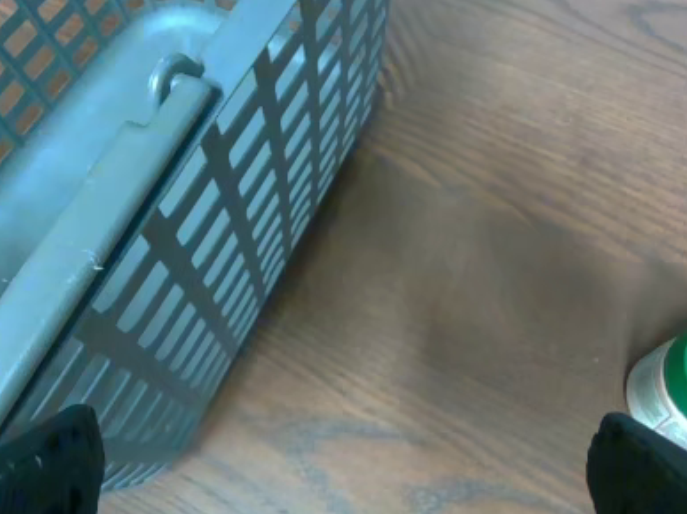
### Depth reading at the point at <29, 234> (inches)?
16.6 inches

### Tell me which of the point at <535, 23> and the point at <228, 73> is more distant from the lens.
the point at <535, 23>

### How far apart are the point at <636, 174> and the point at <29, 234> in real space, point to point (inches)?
18.2 inches

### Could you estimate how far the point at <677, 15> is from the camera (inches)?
20.0 inches

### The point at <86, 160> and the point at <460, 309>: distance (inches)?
12.1 inches

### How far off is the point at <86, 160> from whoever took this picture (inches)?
17.6 inches

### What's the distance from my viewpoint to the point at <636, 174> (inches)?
17.5 inches

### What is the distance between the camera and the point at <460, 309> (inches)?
16.1 inches

